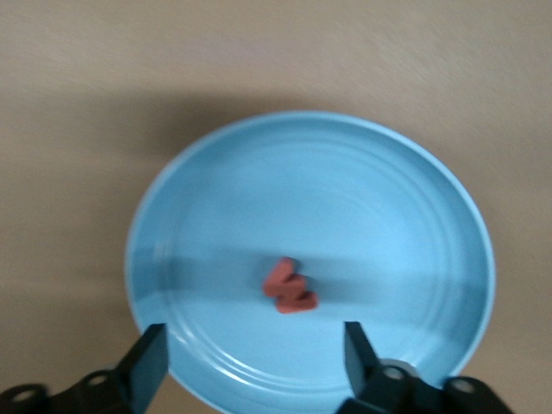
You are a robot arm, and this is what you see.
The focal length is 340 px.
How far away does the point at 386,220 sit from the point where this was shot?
18.5 centimeters
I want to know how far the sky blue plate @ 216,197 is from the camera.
18.7 centimeters
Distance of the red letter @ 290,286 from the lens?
19.6 centimeters
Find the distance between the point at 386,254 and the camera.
19.1 centimeters
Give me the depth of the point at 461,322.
18.4 centimeters
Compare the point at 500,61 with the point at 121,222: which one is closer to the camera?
The point at 500,61
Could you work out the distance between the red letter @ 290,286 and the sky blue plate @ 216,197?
6.7 centimeters
